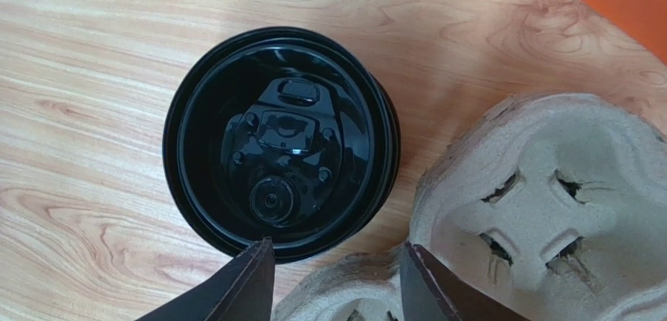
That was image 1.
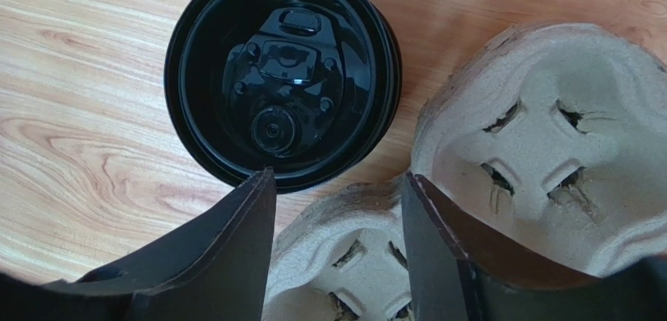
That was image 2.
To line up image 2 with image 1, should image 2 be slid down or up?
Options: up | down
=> down
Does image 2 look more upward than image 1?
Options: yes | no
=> no
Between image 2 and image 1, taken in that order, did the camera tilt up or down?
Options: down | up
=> up
